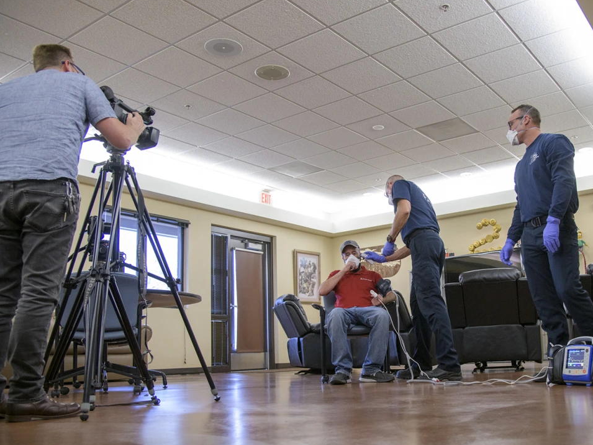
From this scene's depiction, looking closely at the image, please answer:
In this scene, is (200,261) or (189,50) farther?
(200,261)

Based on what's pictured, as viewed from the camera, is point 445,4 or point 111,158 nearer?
point 111,158

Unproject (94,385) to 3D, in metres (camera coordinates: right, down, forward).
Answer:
(-0.85, 0.68, 2.40)

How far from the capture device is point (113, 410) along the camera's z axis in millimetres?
2178

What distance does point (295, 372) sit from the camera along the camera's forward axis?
637 cm

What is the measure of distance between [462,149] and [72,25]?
5.15 metres

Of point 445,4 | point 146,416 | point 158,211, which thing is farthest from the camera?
point 158,211

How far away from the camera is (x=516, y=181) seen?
10.9ft

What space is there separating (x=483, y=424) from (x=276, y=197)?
8.39m

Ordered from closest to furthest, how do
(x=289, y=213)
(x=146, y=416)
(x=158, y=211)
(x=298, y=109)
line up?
(x=146, y=416), (x=298, y=109), (x=158, y=211), (x=289, y=213)

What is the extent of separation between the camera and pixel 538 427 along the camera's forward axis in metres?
1.38

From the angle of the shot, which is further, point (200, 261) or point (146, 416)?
point (200, 261)

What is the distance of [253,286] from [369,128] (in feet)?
12.3

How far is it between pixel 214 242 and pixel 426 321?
5570mm

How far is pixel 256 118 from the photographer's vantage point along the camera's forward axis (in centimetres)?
649

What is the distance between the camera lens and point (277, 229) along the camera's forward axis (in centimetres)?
999

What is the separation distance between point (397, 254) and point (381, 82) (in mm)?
2337

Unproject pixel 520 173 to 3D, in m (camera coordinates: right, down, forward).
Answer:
(1.29, -0.28, 3.27)

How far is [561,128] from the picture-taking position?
705 centimetres

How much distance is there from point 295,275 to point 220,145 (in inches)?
139

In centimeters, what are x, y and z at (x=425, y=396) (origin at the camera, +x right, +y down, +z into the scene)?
(55, 74, 241)

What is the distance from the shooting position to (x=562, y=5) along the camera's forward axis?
4.43m

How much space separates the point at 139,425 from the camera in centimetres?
169
